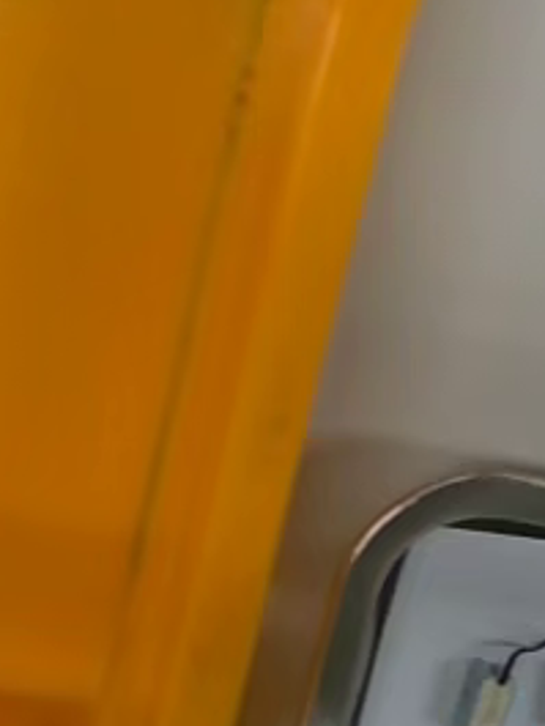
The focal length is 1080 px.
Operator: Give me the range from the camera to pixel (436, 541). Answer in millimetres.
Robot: 305 millimetres or so.
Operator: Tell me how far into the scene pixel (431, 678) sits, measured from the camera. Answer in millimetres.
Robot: 316 millimetres, roughly.
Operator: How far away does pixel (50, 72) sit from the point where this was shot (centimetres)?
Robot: Estimated at 26.2 centimetres.
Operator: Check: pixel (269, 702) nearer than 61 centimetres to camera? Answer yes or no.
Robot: yes
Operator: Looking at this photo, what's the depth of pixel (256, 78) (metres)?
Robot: The depth is 0.269 metres.
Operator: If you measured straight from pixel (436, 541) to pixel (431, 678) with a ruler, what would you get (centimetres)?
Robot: I'd say 4.3 centimetres.
